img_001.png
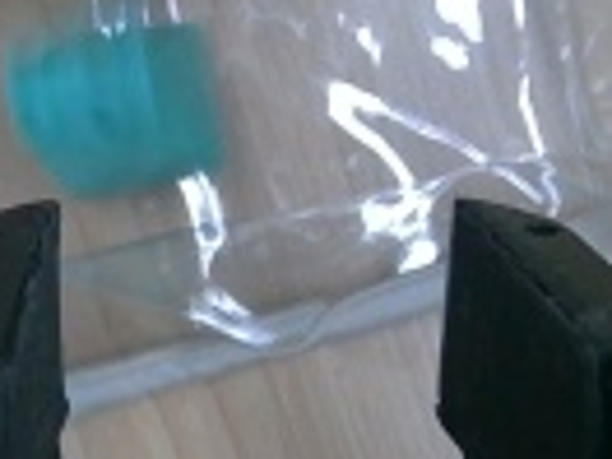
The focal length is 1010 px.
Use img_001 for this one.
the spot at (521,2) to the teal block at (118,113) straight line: 4.0 inches
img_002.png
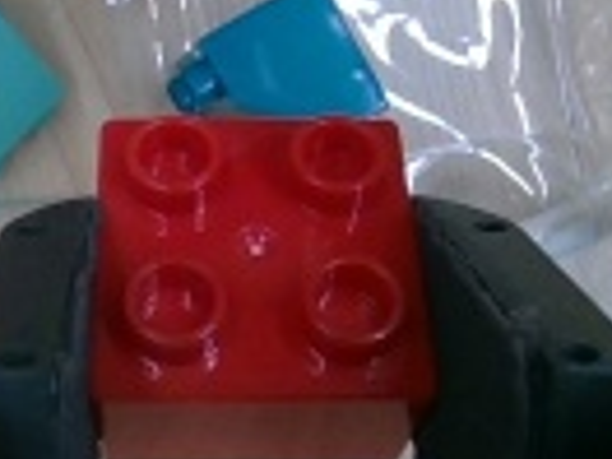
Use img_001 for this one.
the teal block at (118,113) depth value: 8.4 inches
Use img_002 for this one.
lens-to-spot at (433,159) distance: 9.8 inches
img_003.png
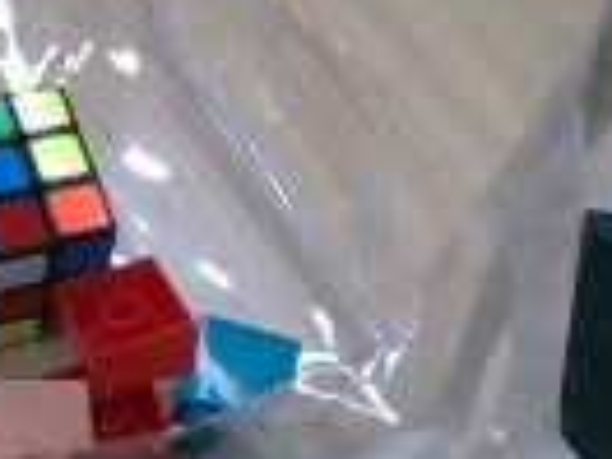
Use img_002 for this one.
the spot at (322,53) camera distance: 8.1 inches
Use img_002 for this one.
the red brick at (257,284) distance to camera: 3.7 inches
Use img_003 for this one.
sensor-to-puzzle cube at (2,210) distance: 10.6 inches
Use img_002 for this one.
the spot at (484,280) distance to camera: 3.4 inches
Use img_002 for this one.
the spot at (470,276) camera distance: 3.5 inches
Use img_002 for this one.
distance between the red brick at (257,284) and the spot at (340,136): 0.8 inches
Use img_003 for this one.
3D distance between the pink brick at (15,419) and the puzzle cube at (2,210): 2.3 inches
